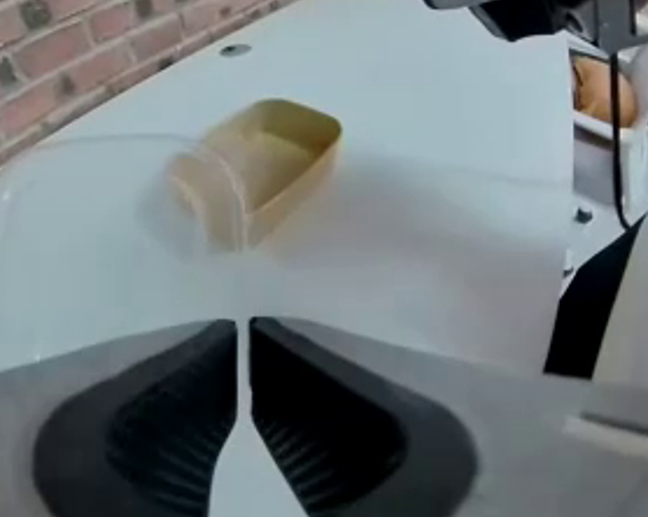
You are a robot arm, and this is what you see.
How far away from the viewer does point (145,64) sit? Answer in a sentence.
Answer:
The z-distance from the camera to point (145,64) is 18.4 in.
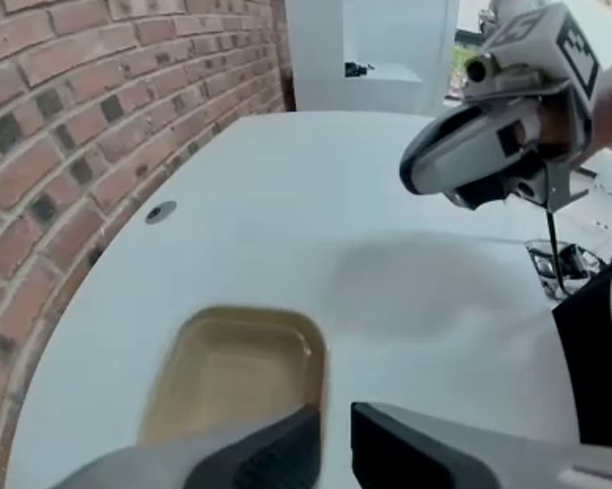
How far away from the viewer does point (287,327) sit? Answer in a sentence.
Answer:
The z-distance from the camera to point (287,327) is 6.3 in.
